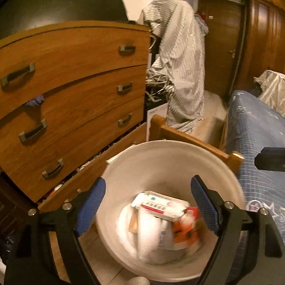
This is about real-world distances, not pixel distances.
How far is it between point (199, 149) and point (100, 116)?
0.430 metres

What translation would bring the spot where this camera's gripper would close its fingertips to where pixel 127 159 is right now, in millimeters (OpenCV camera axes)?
(-33, -9, 111)

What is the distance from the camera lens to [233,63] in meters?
1.662

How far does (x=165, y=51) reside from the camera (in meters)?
0.920

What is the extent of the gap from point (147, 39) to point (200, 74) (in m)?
1.012

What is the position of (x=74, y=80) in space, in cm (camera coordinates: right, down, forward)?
(-21.8, -20.1, 35.9)

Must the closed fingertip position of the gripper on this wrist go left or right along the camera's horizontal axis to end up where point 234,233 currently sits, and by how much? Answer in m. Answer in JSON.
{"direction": "right", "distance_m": 0.041}

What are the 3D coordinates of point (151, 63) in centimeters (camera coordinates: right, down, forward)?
(7.0, -67.1, 99.5)

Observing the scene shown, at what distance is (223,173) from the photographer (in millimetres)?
214

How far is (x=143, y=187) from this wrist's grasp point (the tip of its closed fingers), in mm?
203

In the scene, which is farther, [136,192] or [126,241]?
[136,192]

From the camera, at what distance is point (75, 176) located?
531 millimetres

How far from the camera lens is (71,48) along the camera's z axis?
28.4 centimetres

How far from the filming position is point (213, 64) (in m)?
1.885

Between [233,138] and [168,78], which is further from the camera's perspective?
[168,78]

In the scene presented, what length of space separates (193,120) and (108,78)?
101.4 cm

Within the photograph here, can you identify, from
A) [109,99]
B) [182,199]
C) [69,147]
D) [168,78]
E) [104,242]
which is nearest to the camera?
[104,242]

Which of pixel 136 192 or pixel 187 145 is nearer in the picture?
pixel 187 145

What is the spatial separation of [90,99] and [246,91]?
2041mm

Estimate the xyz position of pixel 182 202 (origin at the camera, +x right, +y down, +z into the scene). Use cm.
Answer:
(9.4, 14.1, 28.5)

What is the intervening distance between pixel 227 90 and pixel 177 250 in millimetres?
2638

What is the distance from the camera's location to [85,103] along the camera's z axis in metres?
0.444

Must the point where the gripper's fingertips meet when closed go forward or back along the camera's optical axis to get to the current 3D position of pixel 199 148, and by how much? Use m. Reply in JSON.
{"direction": "forward", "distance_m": 0.119}

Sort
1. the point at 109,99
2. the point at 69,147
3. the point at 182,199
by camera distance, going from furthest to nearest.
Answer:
the point at 109,99 → the point at 69,147 → the point at 182,199

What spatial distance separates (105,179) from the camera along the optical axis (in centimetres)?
18.9

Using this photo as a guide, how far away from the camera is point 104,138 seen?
0.619m

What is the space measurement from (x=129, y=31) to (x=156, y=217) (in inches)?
25.55
